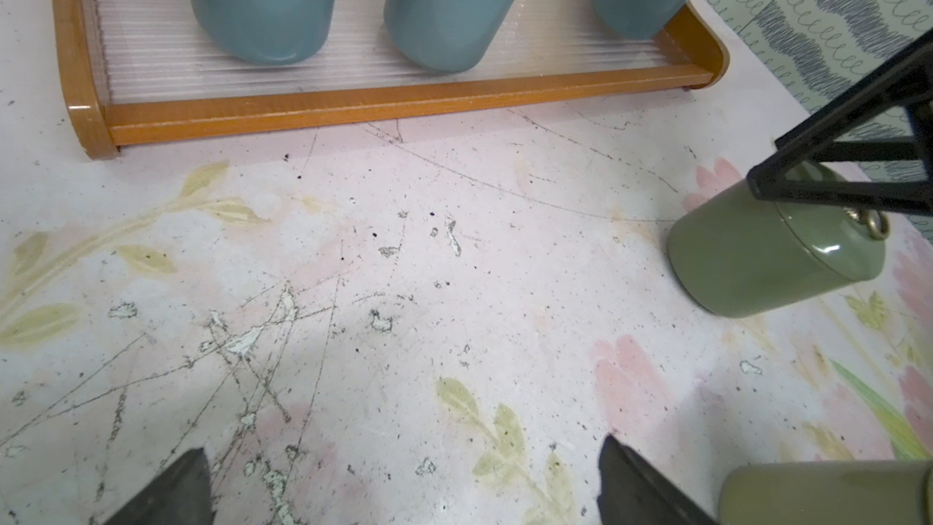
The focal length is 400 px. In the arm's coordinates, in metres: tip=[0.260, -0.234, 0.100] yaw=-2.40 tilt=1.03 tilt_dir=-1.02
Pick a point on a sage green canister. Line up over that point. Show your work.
Sage green canister: pixel (757, 255)
Going straight down, the gripper lands at: (346, 483)
Offset right in the image ≈ 0.220 m
Offset up in the image ≈ 0.106 m
Image right, in the arm's axes = (cos(yaw), sin(yaw)) = (cos(-2.40), sin(-2.40)) = (-0.737, -0.675)
Image up, in the arm's axes = (-sin(yaw), cos(yaw)) = (0.675, -0.737)
Move = offset right × image right + offset up × image up = 0.220 × (-0.737, -0.675) + 0.106 × (0.675, -0.737) = (-0.091, -0.227) m
Goal = tip + move = (0.260, -0.234) + (-0.091, -0.227) = (0.169, -0.461) m
Distance to move = √((-0.091)² + (-0.227)²) = 0.245 m
Lined up already (within 0.02 m)? 0.245 ≥ 0.02, so no
